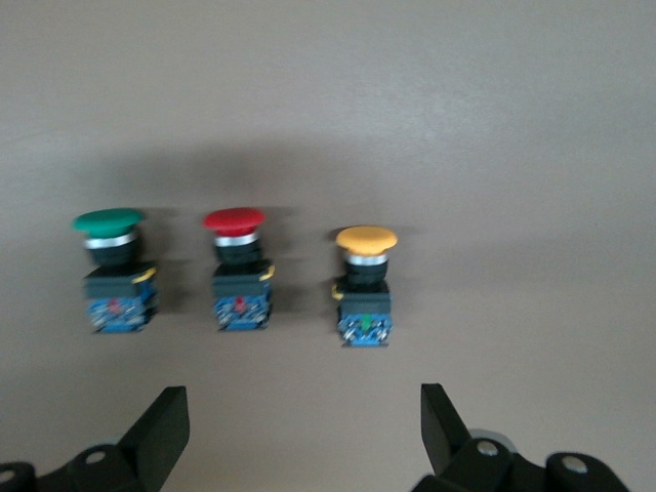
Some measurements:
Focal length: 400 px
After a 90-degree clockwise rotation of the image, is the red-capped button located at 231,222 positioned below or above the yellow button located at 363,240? above
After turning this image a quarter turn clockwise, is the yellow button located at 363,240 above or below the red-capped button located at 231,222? below
